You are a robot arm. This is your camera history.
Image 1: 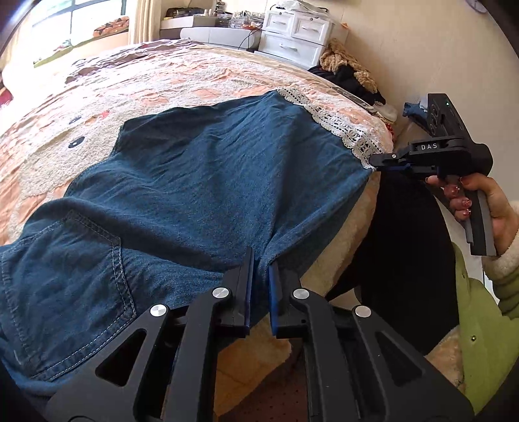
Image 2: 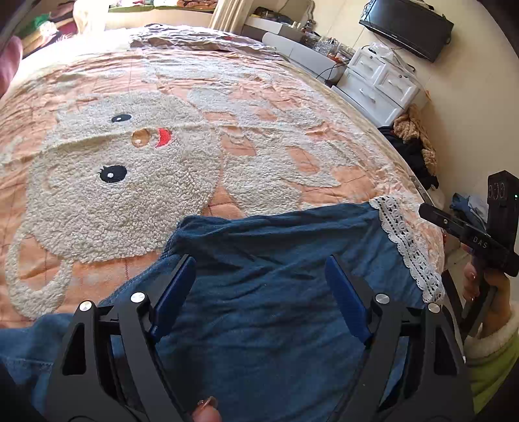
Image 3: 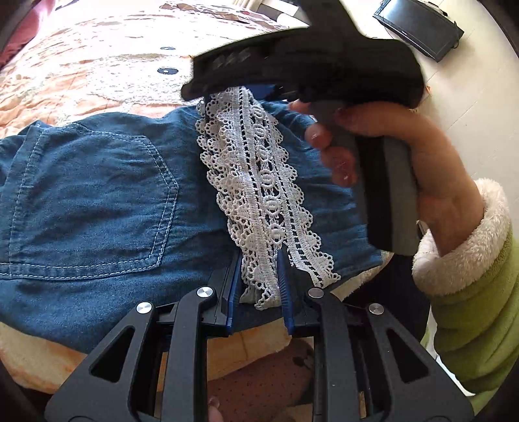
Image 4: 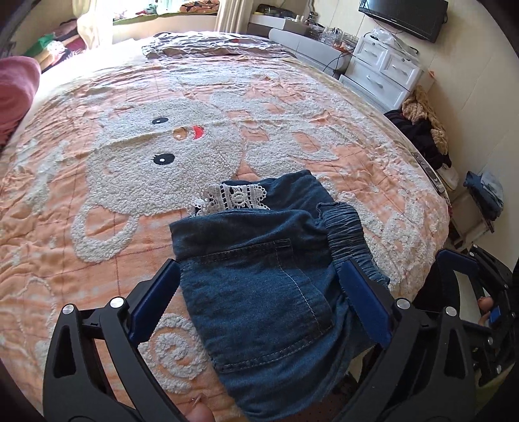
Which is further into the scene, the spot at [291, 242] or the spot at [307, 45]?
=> The spot at [307, 45]
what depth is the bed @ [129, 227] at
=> ~0.182m
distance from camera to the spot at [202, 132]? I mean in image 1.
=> ~0.193m
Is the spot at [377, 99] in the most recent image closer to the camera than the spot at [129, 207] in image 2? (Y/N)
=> N
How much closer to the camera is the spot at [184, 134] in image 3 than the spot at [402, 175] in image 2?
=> 0.265m
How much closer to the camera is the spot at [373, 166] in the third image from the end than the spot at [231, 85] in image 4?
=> 0.074m
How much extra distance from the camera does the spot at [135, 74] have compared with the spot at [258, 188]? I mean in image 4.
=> ~0.223m
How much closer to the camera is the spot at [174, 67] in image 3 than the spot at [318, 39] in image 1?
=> 0.705m
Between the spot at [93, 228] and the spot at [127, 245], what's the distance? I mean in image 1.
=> ~0.031m
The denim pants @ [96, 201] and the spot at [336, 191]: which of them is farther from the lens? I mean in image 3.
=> The spot at [336, 191]
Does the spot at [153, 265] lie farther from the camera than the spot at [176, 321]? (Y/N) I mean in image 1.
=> Y
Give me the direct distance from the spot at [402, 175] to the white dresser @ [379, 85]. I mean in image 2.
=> ~1.010m
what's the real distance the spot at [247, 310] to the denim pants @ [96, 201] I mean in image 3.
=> ~0.108m
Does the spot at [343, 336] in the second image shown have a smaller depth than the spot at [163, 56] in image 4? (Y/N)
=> Y
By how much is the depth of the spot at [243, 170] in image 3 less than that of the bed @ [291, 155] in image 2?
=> 0.135m
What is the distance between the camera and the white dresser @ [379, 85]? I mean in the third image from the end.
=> ~0.958m
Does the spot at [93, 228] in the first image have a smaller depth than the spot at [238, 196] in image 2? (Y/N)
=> Y
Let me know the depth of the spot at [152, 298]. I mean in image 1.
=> ~0.088m
